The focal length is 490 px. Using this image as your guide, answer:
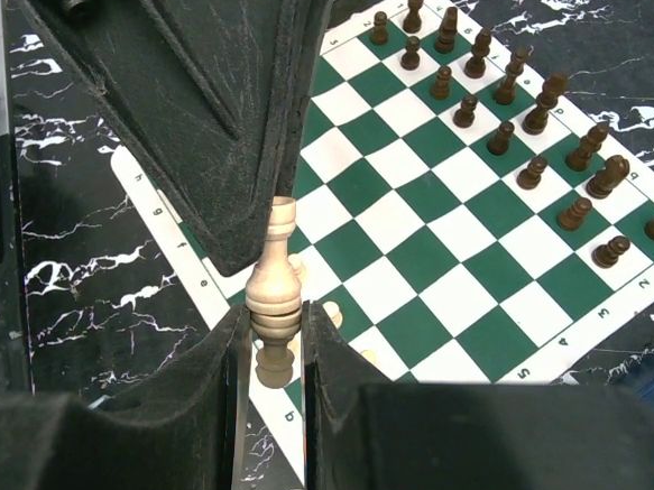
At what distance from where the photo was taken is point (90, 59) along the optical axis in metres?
0.109

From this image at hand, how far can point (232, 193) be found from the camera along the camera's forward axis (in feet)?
0.393

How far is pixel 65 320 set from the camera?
1.110ft

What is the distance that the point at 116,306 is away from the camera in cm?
34.2

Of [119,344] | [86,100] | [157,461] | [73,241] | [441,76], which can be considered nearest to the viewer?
[157,461]

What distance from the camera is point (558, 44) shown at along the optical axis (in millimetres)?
432

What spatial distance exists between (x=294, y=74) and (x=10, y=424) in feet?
0.317

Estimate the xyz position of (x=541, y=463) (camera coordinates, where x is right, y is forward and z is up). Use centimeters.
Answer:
(1.4, 3.1, -1.4)

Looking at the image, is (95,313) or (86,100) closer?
(95,313)

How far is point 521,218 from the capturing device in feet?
1.182

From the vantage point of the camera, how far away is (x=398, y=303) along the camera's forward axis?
1.100 feet

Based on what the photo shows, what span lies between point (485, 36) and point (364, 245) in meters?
0.190

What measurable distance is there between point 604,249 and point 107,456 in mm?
363

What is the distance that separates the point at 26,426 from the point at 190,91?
3.80 inches

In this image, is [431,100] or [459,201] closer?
[459,201]

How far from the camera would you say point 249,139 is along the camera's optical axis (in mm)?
116

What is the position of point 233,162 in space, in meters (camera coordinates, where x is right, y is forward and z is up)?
(-0.023, 0.118, 0.020)

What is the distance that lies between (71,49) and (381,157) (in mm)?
298

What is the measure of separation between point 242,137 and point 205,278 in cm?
24.6

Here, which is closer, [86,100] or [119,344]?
[119,344]

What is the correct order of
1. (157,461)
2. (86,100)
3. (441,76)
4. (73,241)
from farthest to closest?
(86,100) → (441,76) → (73,241) → (157,461)

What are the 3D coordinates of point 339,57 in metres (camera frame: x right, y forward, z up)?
(0.010, 0.431, 0.164)

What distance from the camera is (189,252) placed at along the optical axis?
356 millimetres
